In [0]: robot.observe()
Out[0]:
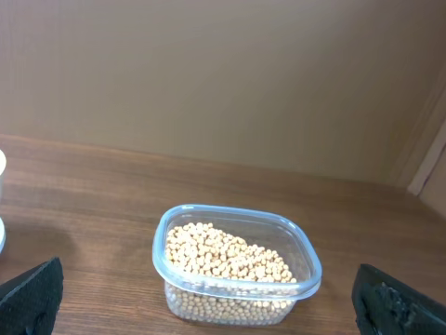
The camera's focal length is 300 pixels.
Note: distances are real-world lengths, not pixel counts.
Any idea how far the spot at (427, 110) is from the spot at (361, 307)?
about 69.0 centimeters
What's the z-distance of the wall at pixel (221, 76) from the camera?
about 56.9 centimeters
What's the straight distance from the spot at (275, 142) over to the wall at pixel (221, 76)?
about 18.1 centimeters
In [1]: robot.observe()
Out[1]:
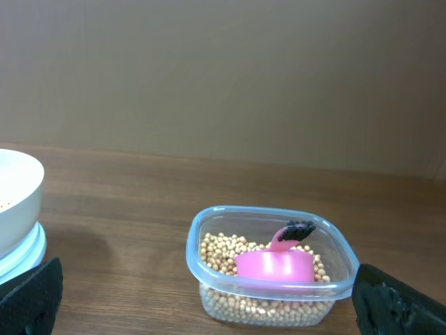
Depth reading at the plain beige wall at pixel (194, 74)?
about 56.4 centimeters
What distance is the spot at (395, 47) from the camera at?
about 56.3 centimeters
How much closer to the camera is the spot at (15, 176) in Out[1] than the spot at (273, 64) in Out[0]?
23.3 centimeters
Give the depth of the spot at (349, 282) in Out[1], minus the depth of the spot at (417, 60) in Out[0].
-33.0 centimeters
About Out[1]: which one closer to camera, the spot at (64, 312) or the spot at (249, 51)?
the spot at (64, 312)
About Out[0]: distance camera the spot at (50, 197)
about 41.9 centimeters
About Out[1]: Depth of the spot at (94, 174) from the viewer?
about 52.2 centimeters
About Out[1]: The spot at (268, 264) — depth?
about 26.2 centimeters
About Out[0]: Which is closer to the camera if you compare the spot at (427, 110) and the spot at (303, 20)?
the spot at (303, 20)
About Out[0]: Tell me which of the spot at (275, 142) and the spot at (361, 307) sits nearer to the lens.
the spot at (361, 307)
